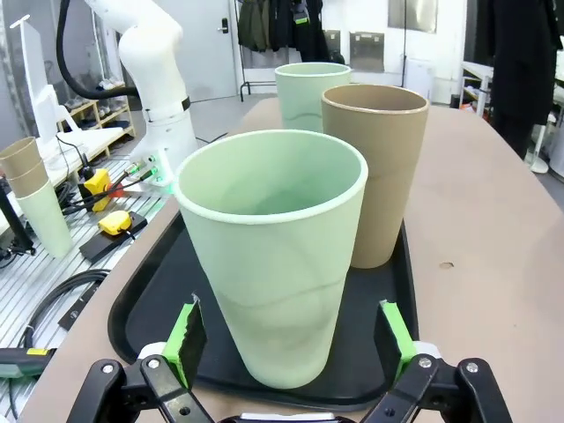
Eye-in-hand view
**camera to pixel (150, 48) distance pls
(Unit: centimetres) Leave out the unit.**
52.4

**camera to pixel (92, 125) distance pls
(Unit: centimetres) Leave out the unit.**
257.4

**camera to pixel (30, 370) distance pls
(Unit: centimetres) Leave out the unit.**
30.7

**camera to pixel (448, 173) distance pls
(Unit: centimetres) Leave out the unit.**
44.5

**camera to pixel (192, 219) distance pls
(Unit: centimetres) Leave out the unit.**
11.9

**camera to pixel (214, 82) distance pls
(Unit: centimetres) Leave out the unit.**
380.1

